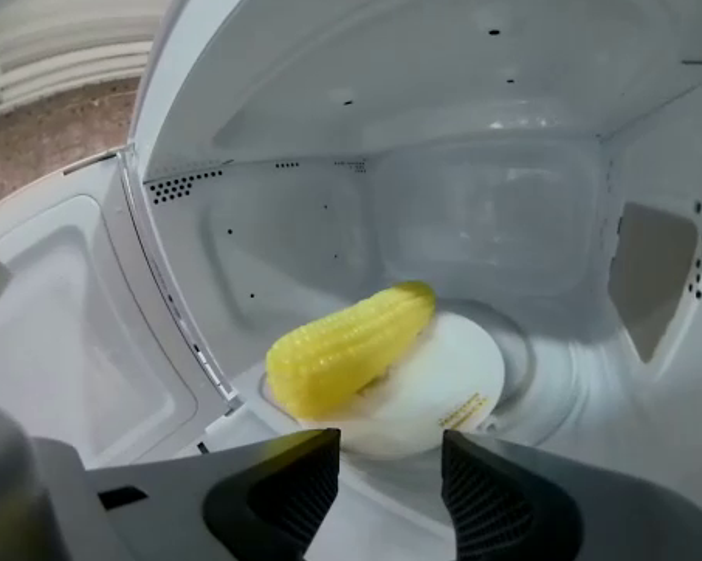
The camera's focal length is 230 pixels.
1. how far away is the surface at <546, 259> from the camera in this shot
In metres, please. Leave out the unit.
0.20
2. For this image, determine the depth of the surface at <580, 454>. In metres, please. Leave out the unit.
0.07
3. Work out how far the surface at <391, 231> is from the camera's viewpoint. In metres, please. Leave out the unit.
0.33
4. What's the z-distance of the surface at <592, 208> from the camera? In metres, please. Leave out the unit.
0.16
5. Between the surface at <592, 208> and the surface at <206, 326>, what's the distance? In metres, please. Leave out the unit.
0.37
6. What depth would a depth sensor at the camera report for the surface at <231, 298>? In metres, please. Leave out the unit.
0.20
